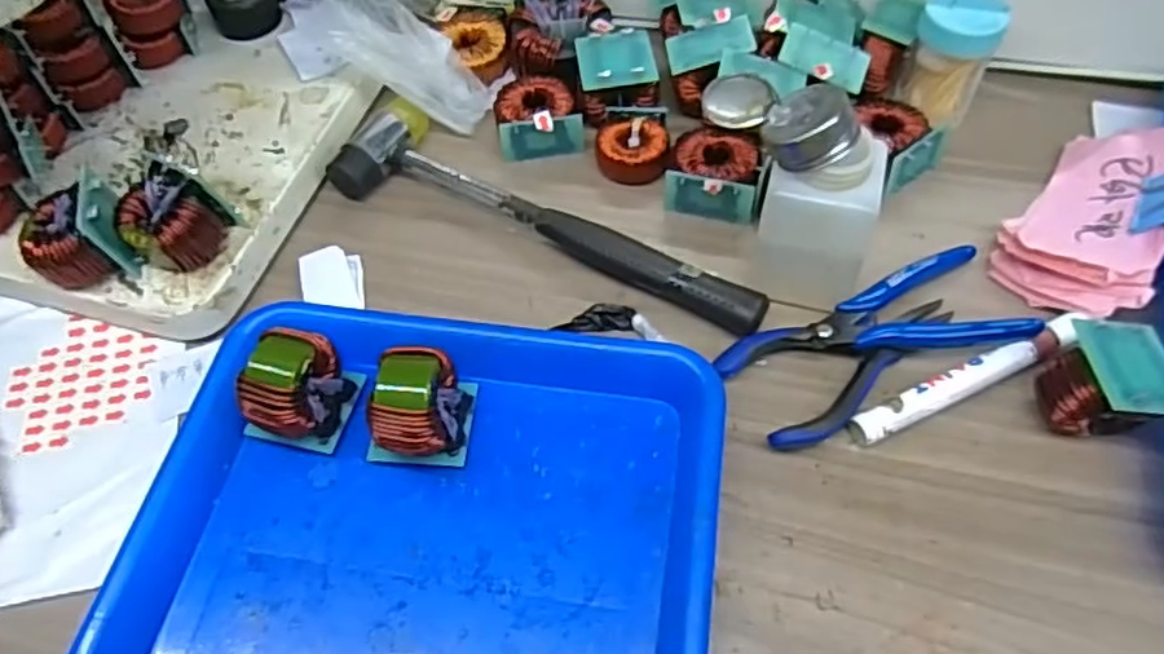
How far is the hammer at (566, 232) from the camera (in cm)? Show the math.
Edge pixels: (360, 129), (744, 335)
True size parallel to the image plane ≈ 24.7 cm
Apparent size = √((744 − 360)² + (335 − 129)²) = 436 px
Focal length ≈ 810 px
Depth = focal length × true size / apparent size = 810 × 24.7 / 436 = 45.9 cm
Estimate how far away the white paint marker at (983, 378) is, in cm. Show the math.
Edge pixels: (852, 434), (1089, 318)
True size parallel to the image plane ≈ 12.8 cm
Apparent size = √((1089 − 852)² + (434 − 318)²) = 264 px
Depth = focal length × true size / apparent size = 810 × 12.8 / 264 = 39.3 cm
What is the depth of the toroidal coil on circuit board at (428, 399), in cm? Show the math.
Edge pixels: (421, 345), (421, 465)
True size parallel to the image plane ≈ 5.6 cm
Apparent size = 465 − 345 = 120 px
Depth = focal length × true size / apparent size = 810 × 5.6 / 120 = 37.8 cm
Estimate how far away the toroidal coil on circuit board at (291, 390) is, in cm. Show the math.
Edge pixels: (238, 374), (354, 402)
True size parallel to the image plane ≈ 5.6 cm
Apparent size = √((354 − 238)² + (402 − 374)²) = 119 px
Depth = focal length × true size / apparent size = 810 × 5.6 / 119 = 38.1 cm
